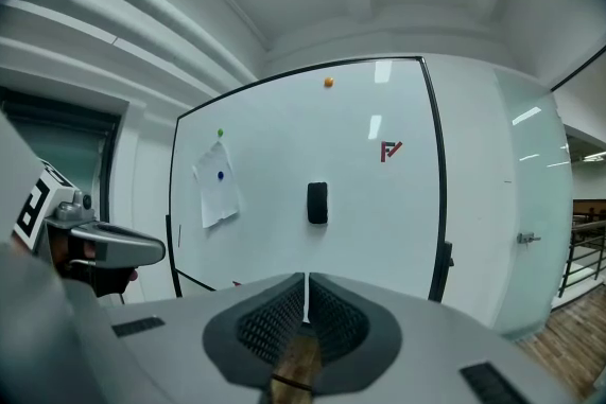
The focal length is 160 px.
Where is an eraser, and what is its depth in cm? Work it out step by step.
Position in the image: (317, 203)
Opposite edges: (317, 181), (317, 224)
Apparent span = 224 - 181 = 43 px
Real span ~ 11.5 cm
Distance = focal length * real span / apparent span = 160 * 11.5 / 43 = 42.8 cm
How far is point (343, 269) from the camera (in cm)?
42.6
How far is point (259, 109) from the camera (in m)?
0.55
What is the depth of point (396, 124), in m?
0.39
